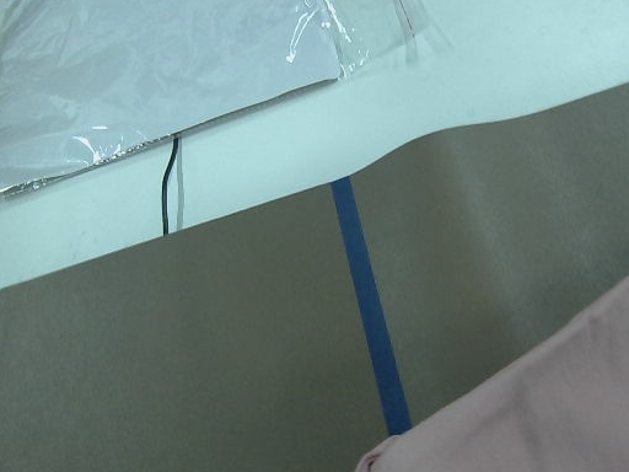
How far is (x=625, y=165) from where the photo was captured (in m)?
0.241

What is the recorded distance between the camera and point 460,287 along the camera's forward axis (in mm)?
241

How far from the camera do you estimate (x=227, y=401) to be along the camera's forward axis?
0.827 feet

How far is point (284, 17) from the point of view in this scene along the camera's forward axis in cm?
49.7

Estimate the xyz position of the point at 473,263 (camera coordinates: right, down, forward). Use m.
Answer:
(0.068, 0.012, 0.243)

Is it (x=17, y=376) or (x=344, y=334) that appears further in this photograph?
(x=17, y=376)

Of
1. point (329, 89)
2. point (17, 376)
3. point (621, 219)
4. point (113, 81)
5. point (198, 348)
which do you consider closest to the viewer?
point (621, 219)

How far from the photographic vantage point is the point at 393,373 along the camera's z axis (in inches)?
9.23

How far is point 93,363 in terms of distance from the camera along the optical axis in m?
0.282

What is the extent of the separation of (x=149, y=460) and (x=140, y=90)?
1.161 ft

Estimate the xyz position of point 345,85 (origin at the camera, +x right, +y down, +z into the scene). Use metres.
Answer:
(0.025, -0.119, 0.448)

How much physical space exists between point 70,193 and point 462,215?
356 millimetres

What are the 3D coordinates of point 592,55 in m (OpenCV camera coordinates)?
(0.195, -0.126, 0.391)

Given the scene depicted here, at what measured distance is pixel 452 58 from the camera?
428 millimetres

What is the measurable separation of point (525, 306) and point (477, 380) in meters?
0.036

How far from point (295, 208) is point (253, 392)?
0.090 meters

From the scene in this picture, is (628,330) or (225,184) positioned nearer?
(628,330)

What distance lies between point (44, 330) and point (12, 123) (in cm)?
31.8

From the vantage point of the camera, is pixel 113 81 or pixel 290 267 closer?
pixel 290 267

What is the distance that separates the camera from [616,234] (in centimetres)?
23.0

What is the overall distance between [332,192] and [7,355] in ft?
0.612

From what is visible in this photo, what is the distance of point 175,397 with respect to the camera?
0.856 ft

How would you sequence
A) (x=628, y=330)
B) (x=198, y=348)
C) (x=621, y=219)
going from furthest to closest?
(x=198, y=348) > (x=621, y=219) > (x=628, y=330)
